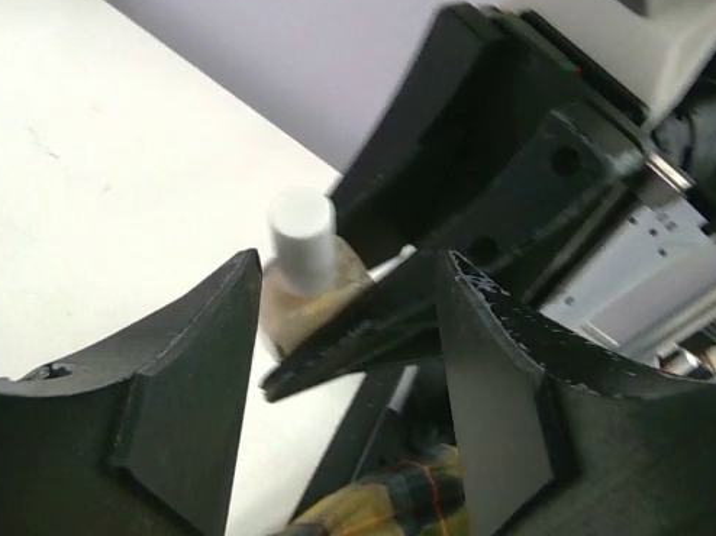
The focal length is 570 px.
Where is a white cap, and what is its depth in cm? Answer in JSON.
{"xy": [300, 216], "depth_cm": 14.1}
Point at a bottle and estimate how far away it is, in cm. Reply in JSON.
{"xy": [313, 275], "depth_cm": 15.3}
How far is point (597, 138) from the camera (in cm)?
13.6
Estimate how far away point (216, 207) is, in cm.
66.1
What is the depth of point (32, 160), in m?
0.587
